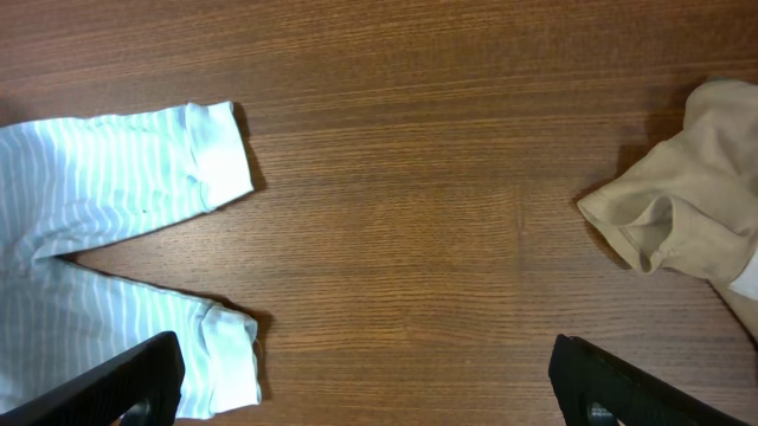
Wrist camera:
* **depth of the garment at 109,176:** 28.2cm
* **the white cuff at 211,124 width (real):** 3.6cm
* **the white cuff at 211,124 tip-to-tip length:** 6.9cm
